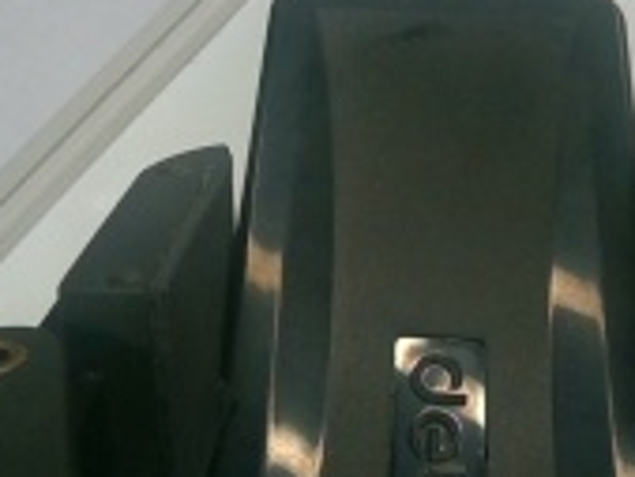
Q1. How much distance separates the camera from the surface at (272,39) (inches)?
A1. 4.1 inches.

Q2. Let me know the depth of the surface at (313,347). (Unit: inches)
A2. 3.4 inches.

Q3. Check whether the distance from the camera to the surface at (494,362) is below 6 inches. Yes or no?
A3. Yes.

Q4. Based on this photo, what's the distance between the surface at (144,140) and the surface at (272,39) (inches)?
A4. 4.1 inches.

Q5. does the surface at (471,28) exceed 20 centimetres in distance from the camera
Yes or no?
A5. No.

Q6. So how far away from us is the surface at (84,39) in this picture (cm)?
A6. 23.2 centimetres.

